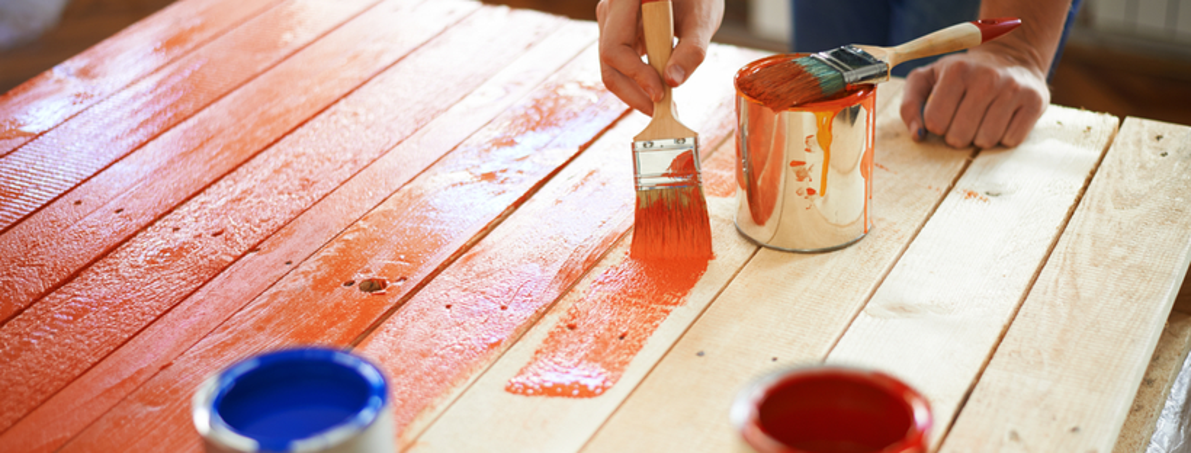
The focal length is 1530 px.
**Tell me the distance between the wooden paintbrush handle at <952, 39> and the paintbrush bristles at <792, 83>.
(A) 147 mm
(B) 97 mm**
A

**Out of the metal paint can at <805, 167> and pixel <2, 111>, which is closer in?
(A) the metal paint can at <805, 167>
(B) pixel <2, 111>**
A

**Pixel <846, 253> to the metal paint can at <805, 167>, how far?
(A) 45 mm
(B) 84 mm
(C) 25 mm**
B

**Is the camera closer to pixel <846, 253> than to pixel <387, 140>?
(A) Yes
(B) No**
A

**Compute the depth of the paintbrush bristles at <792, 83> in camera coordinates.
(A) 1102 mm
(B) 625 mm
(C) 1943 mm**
A

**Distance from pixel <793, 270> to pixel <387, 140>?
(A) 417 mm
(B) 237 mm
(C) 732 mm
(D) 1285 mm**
A

